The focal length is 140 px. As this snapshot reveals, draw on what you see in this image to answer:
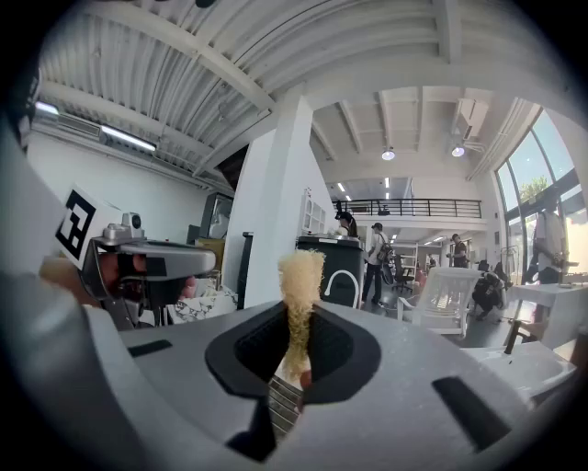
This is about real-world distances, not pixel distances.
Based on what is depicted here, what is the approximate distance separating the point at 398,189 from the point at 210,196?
6.91 metres

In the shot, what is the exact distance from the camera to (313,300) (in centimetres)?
9.1

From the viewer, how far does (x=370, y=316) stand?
0.217ft

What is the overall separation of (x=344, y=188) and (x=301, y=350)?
23.960ft

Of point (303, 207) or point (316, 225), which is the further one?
point (316, 225)

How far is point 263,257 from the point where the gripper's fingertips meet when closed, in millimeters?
798

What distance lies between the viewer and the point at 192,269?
119 mm

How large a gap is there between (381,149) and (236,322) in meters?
7.10

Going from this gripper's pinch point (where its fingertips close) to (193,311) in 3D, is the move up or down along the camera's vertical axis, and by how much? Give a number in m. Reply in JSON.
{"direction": "down", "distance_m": 0.457}

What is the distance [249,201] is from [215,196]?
36.83 inches

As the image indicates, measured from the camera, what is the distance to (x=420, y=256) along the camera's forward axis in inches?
172.52

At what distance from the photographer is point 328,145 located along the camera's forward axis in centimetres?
523.1

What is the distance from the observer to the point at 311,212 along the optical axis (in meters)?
2.70

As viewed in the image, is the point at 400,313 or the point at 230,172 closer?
the point at 400,313

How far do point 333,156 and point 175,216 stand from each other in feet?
21.27

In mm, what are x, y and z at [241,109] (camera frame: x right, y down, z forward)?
(-762, -1639, 1431)

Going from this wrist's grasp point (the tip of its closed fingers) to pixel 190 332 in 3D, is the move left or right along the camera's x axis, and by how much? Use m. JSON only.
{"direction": "left", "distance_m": 0.042}

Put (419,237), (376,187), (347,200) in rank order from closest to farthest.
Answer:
(419,237)
(376,187)
(347,200)

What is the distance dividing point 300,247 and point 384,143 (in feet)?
20.62

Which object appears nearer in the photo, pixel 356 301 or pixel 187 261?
pixel 187 261

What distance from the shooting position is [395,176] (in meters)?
4.83

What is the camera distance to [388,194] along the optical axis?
18.102ft

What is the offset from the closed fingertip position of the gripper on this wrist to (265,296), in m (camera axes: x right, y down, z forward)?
(-0.189, 0.361, 0.690)

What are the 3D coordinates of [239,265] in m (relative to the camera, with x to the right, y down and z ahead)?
(-0.751, 0.456, 1.672)

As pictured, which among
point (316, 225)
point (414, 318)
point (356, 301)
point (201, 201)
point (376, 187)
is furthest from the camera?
point (376, 187)

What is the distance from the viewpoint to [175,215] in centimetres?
293.3

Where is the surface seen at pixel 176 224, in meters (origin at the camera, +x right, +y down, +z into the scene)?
(-3.190, -0.137, 2.962)
